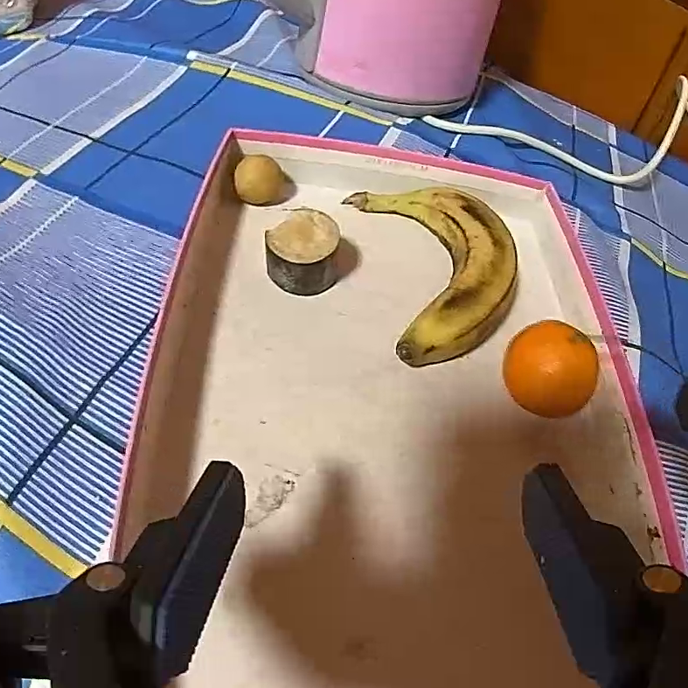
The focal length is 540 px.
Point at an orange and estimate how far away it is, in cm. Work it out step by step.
Location: (550, 368)
Endpoints: (543, 417), (558, 320)
Size in pixels = sqrt((558 - 543)**2 + (417 - 320)**2) = 98 px
Actual size ~ 4.0 cm
Depth = focal length * actual size / size in pixels = 540 * 4.0 / 98 = 22.0 cm
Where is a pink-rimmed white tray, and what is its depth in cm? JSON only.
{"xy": [351, 471], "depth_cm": 18.9}
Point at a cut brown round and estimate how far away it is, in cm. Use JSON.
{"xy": [303, 252], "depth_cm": 22.3}
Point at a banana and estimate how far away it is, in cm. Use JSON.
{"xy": [465, 274], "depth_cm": 23.4}
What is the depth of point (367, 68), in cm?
33.5
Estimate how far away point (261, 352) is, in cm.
21.2
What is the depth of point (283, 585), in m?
0.16
